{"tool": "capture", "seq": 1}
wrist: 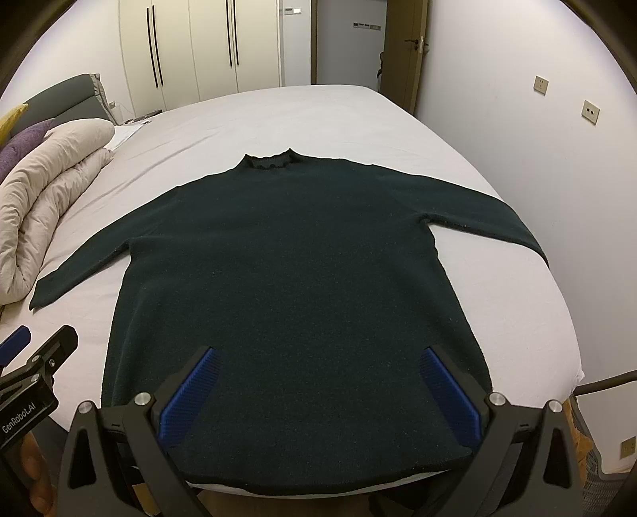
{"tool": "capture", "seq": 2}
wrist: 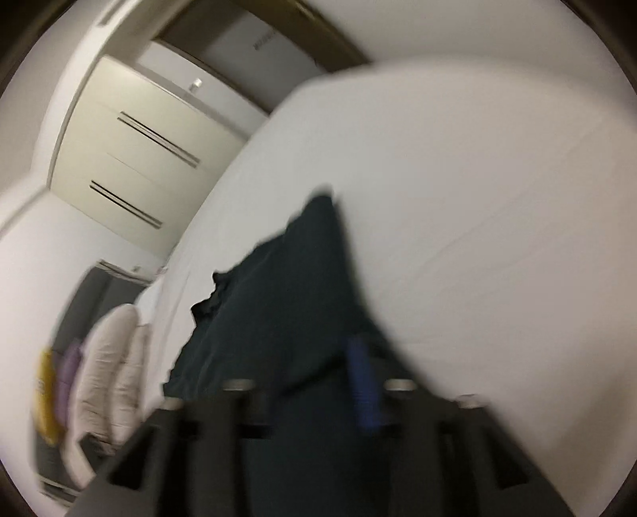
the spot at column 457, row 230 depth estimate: 139 mm
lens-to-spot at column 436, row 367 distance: 114 mm
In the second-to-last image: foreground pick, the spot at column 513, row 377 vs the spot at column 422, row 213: the spot at column 513, row 377
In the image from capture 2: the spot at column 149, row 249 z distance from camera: 2330 mm
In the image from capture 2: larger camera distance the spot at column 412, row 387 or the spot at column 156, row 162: the spot at column 156, row 162
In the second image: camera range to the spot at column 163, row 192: 2025 mm
